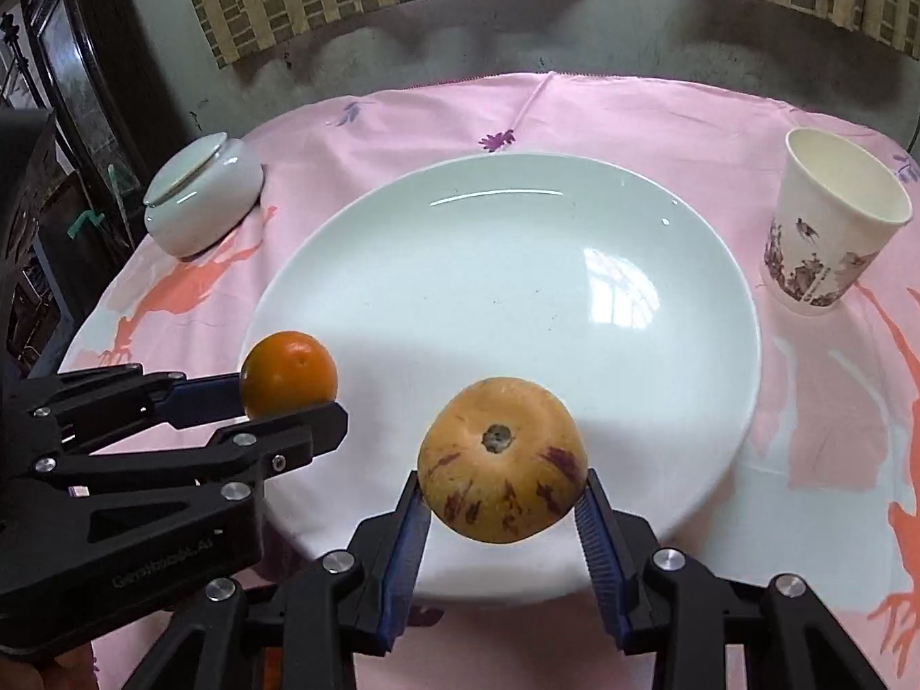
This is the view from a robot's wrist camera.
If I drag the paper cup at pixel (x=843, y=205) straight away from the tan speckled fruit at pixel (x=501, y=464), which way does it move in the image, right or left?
Right
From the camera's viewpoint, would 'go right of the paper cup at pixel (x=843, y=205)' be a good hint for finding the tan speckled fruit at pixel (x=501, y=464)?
No
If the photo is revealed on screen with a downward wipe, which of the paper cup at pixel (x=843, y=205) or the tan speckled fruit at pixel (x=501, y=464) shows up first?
The paper cup
